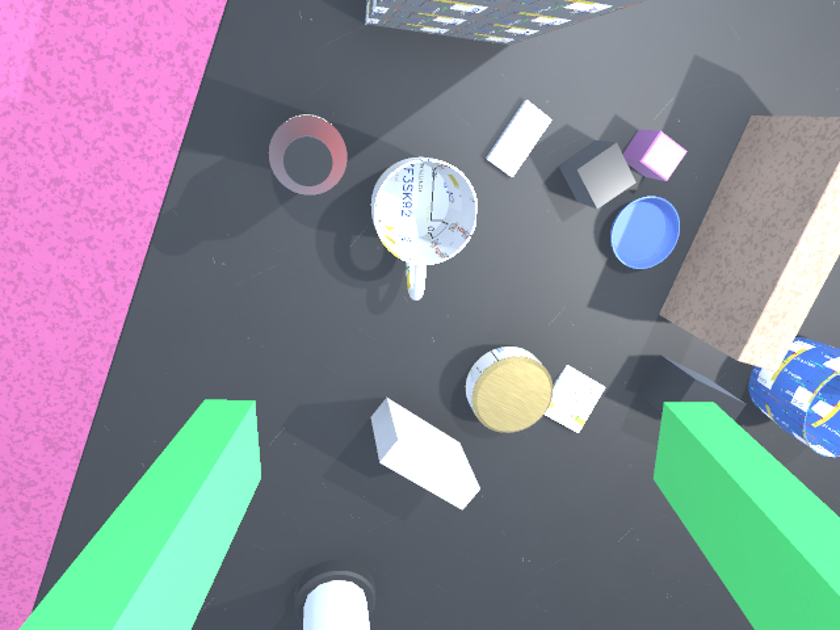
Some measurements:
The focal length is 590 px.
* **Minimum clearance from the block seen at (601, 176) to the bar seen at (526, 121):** 3.3 cm
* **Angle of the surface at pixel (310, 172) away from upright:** 90 degrees
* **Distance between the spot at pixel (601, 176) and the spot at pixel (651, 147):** 5.2 cm
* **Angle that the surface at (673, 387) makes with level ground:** 90 degrees
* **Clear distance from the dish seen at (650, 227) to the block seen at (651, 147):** 1.6 cm
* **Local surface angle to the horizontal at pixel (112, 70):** 0 degrees
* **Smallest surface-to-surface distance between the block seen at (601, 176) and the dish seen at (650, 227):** 2.5 cm
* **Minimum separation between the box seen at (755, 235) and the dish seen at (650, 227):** 2.8 cm
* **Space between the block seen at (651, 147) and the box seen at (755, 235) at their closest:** 7.3 cm
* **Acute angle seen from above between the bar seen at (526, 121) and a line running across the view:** 56 degrees
